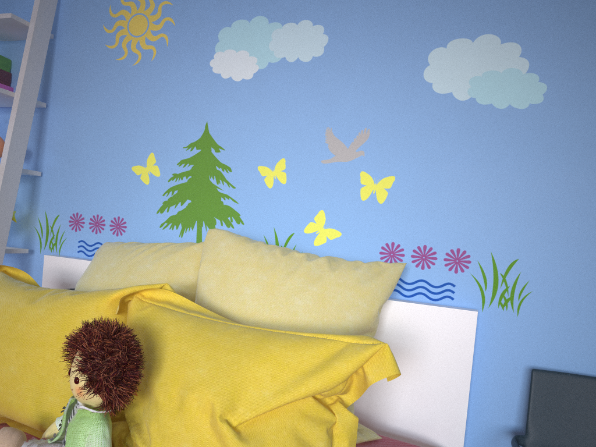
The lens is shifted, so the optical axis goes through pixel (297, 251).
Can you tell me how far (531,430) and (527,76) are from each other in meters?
0.97

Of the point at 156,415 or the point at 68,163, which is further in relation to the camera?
the point at 68,163

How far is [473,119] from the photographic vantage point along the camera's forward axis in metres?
1.51

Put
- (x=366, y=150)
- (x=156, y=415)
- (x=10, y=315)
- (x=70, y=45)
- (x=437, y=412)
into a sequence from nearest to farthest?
1. (x=156, y=415)
2. (x=10, y=315)
3. (x=437, y=412)
4. (x=366, y=150)
5. (x=70, y=45)

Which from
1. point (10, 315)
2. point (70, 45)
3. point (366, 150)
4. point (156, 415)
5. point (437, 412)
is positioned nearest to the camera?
point (156, 415)

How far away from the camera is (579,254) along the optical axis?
1418 millimetres

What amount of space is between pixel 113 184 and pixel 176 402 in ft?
3.82

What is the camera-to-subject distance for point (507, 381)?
1481 millimetres

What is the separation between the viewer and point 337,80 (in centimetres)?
164

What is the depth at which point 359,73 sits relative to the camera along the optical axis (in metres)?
1.62

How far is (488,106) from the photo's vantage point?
1494 millimetres

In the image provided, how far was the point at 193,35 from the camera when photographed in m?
1.82

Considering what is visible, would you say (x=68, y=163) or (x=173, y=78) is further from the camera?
(x=68, y=163)

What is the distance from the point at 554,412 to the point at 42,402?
1270mm

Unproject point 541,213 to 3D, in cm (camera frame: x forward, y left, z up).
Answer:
(145, -68, 11)

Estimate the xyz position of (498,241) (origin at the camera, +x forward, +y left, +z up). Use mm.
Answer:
(1487, -579, 29)

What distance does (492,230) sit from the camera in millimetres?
1492

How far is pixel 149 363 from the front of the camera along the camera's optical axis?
108cm

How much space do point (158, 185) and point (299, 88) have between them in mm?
615

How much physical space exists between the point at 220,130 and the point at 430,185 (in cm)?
74

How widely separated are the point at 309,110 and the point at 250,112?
0.21 m

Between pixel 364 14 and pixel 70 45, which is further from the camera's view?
pixel 70 45

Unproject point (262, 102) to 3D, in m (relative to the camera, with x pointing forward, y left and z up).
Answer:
(1.73, 0.12, 0.50)
